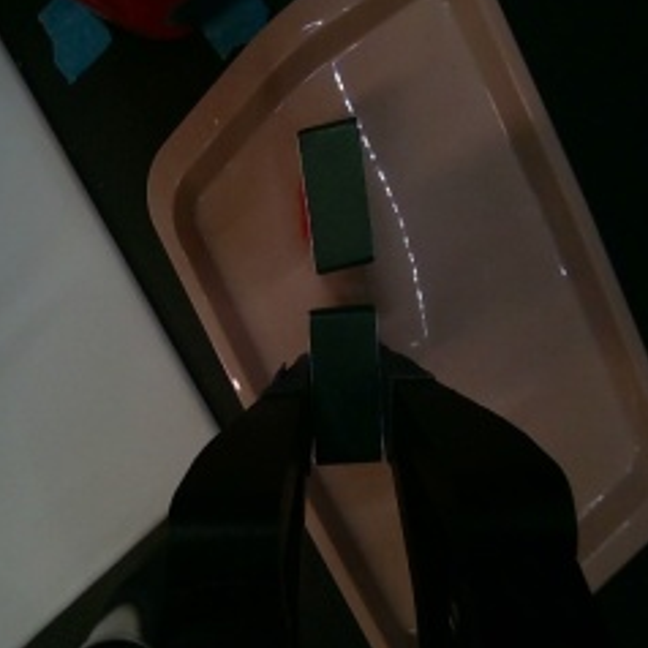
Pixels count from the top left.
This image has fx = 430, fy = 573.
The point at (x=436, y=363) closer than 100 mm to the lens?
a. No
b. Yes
a
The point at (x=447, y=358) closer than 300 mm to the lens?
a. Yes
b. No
a
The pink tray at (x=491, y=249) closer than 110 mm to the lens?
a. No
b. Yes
a
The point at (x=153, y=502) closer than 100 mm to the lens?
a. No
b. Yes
a
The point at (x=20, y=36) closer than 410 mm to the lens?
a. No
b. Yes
b
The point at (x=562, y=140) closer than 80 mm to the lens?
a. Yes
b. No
b
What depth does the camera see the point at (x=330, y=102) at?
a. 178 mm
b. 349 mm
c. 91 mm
a
